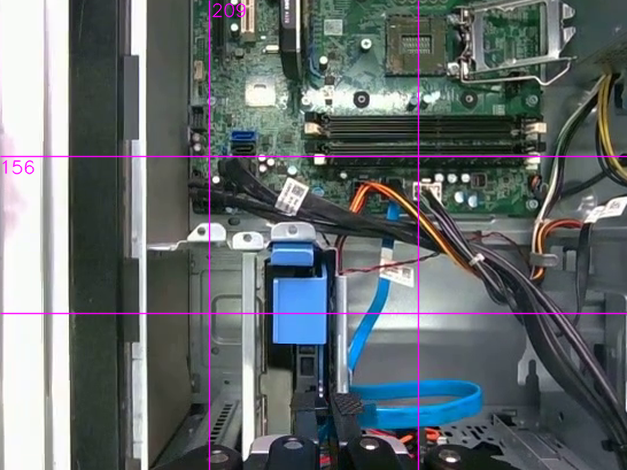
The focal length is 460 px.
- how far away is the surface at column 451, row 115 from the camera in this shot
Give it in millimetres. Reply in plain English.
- Its depth is about 319 mm.
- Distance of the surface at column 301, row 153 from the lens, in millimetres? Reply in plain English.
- Roughly 322 mm.
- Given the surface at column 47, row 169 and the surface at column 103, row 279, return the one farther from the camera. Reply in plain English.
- Farther: the surface at column 47, row 169
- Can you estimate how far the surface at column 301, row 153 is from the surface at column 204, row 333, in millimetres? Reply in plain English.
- Looks like 149 mm.
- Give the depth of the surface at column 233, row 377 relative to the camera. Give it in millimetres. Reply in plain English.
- Somewhere near 334 mm.
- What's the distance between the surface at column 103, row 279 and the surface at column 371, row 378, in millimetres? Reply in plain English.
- It's about 233 mm.
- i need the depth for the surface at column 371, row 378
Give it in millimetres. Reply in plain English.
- I'd say 341 mm.
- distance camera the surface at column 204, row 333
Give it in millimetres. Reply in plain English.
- 333 mm from the camera.
